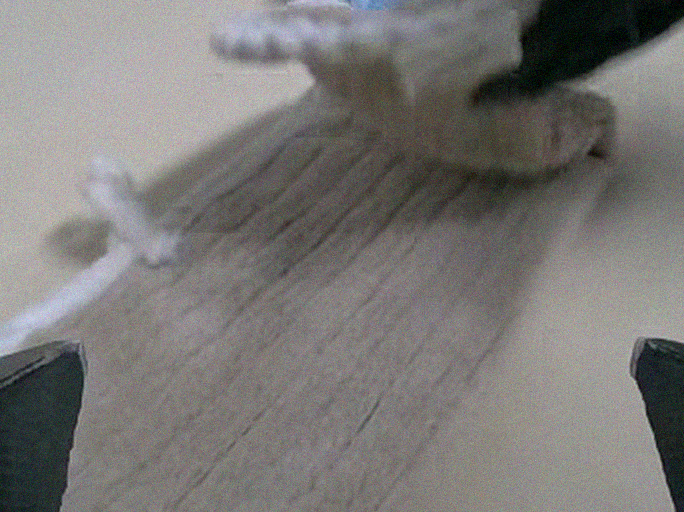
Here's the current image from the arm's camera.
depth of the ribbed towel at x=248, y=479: 0.167 m
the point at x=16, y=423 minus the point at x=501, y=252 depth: -0.152 m
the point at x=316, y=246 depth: 0.232 m
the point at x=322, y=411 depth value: 0.182 m
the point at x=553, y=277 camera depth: 0.220 m
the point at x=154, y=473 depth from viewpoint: 0.168 m
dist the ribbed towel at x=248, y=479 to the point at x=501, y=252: 0.102 m
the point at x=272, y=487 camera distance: 0.165 m
